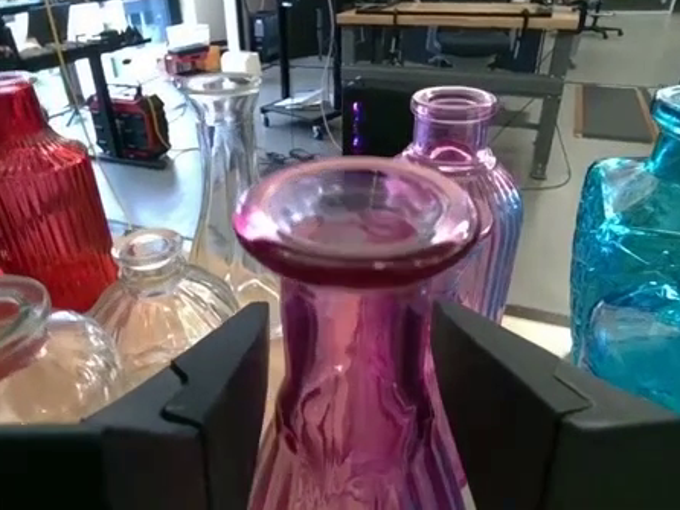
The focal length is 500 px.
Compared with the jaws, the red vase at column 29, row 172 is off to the left.
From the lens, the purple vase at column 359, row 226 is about 9 centimetres away.
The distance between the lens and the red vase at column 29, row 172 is 24 centimetres.
